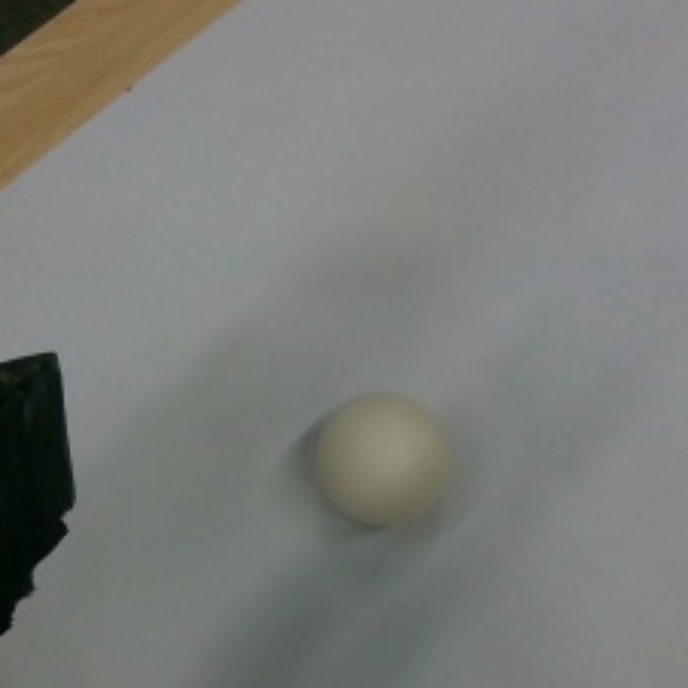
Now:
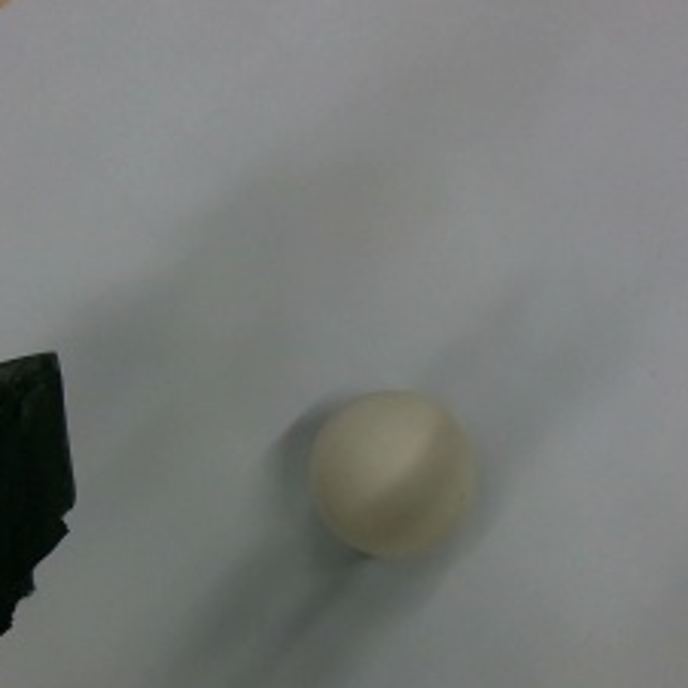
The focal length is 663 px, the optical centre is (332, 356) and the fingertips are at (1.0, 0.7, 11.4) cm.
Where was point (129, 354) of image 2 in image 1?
[169, 380]
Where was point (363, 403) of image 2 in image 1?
[359, 402]
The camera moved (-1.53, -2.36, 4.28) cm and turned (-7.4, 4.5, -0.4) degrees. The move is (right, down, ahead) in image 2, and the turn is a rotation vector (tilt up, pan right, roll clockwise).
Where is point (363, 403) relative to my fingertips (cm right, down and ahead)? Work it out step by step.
In image 1: (359, 402)
Lens distortion: small
Without the rotation = (359, 402) rotated by (7.4, -4.5, 0.4) degrees = (307, 316)
Disparity in y = 316 - 403 = -87 px
Pixels from centre = 316 - 356 = -40 px
Depth = (focal length * move down - pixels from centre * move ahead) / disparity = (663 * (-2.36) - (-40) * 4.28) / (-87) = (-1564.68 - (-171.2)) / (-87) = -1393.48 / (-87) = 16.0 cm
Right of the camera = (x - centre x) * depth / focal length = (363 - 332) * 16.0 / 663 = 0.7 cm
Down from the camera = (y - centre y) * depth / focal length = (403 - 356) * 16.0 / 663 = 1.1 cm
From the fingertips = (right, down, depth) - fingertips = (0.7, 1.1, 16.0) - (1.0, 0.7, 11.4) = (-0.3, 0.4, 4.6) cm
Between the fingers? no
